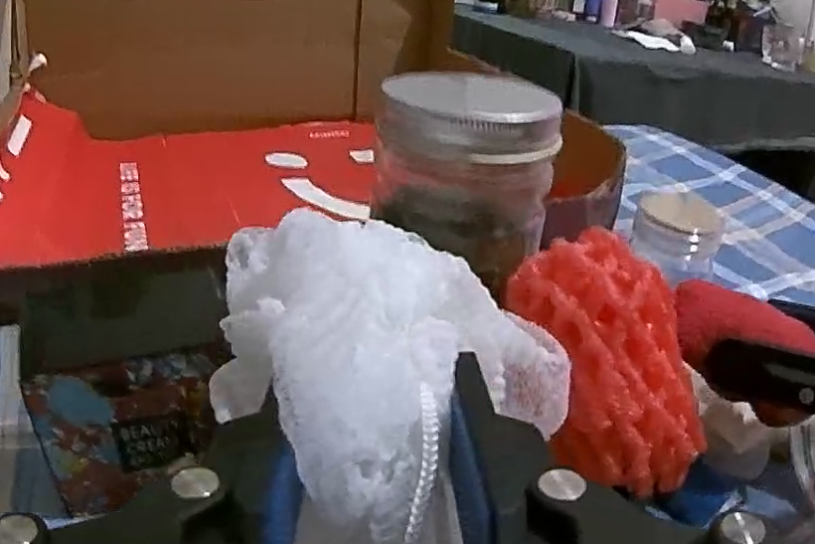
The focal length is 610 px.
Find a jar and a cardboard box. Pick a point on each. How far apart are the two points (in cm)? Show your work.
Jar: pixel (465, 147), depth ≈ 16.4 cm
Cardboard box: pixel (151, 53), depth ≈ 45.4 cm
Offset in the image plane ≈ 23.3 cm
Depth offset = 45.4 − 16.4 = 29.0 cm
Total distance = √(offset in the image plane² + depth offset²) = √(23.3² + 29.0²) = 37.2 cm
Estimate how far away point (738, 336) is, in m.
0.173
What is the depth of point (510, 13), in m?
1.330
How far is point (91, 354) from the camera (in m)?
0.149
